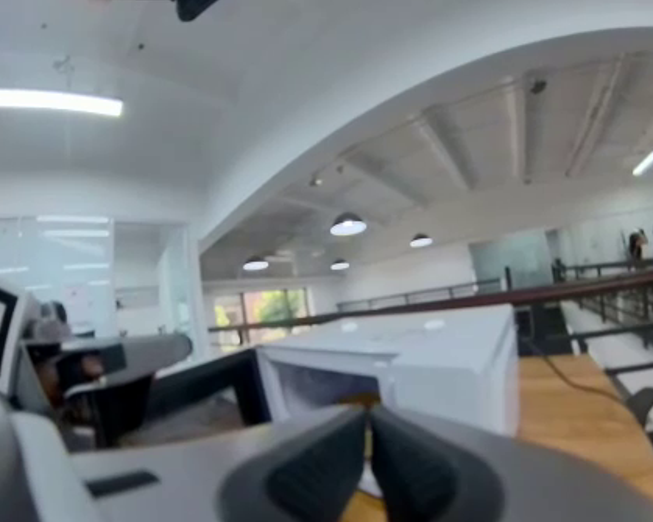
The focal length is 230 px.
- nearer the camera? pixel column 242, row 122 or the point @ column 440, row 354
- The nearer one is the point @ column 440, row 354.
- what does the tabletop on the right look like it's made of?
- it looks like light brown wood.
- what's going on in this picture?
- a gripper's dark fingertips point at a white box-like object on a wooden surface, inside a bright, open indoor space with railings and an arched ceiling opening.
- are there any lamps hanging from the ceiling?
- yes, there are several dome-shaped ones in the background.
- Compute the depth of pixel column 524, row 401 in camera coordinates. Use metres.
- That's 0.37 m.
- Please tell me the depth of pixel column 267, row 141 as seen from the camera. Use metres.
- 2.08 m or so.
